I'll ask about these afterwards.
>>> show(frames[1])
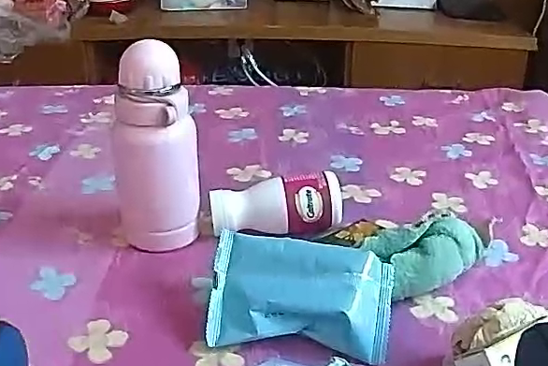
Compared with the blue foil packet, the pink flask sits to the left in the photo.
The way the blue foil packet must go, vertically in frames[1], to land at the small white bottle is up.
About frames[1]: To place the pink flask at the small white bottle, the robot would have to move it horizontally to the right in the image.
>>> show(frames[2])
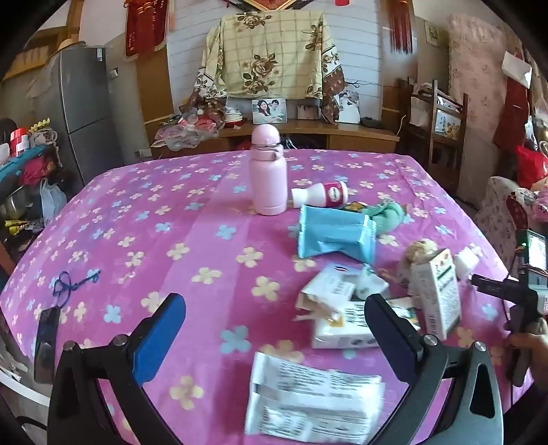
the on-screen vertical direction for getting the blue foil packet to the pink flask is up
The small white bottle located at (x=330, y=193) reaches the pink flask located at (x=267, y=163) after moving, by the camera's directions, 120 mm left, 42 mm up and 51 mm back.
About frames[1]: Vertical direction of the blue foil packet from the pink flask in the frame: down
